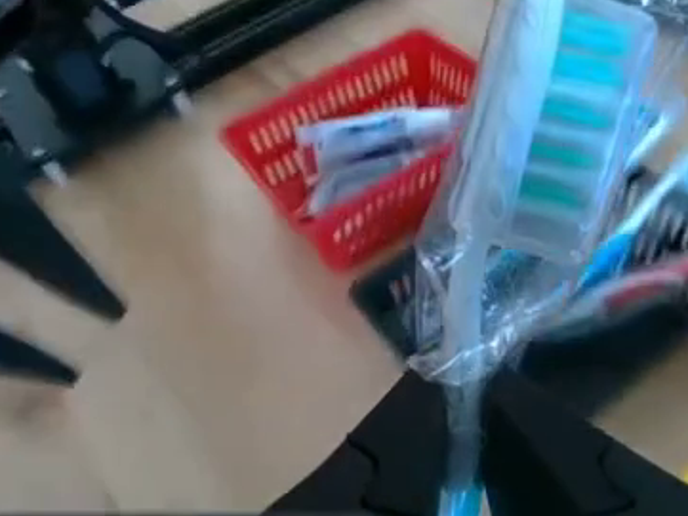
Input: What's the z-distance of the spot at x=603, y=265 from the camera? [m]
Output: 0.271 metres or so.
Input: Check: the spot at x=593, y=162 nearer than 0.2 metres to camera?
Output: Yes
